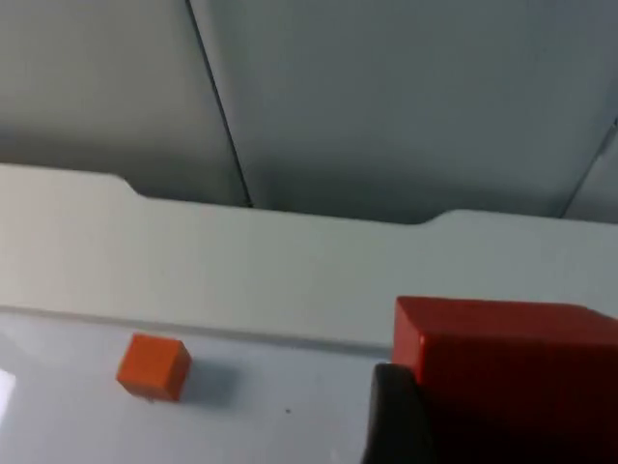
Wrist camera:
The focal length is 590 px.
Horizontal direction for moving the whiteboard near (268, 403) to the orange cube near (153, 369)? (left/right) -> left
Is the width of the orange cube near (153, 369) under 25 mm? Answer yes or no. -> no
